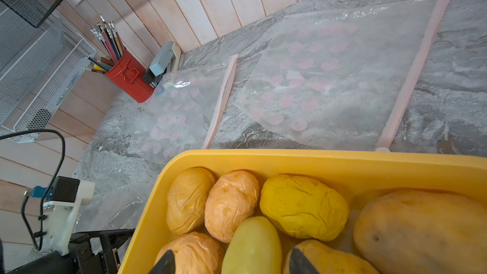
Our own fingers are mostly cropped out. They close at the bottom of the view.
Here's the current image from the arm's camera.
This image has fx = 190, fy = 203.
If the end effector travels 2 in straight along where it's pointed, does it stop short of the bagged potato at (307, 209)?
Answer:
yes
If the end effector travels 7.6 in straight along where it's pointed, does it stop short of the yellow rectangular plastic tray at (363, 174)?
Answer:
no
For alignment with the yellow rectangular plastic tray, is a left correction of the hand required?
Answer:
no
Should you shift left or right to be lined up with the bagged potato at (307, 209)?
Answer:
right
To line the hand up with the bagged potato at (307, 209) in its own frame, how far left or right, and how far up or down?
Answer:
2.7 in to the right, then 1.5 in down
